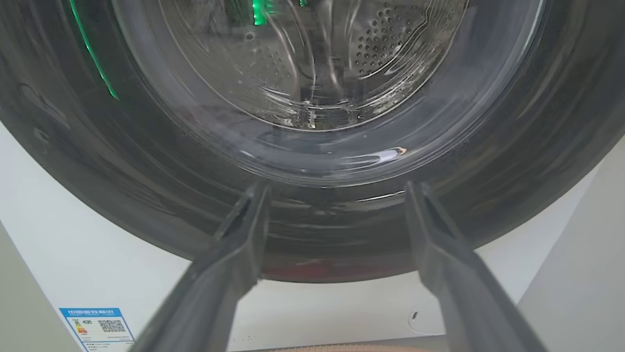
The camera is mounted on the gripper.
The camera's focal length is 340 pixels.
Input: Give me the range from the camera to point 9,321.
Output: 22.4in.
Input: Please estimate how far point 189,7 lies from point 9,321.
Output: 23.8in.
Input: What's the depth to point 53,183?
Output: 12.6in.
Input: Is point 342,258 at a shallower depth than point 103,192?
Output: No.
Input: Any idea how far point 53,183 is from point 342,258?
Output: 10.6in.
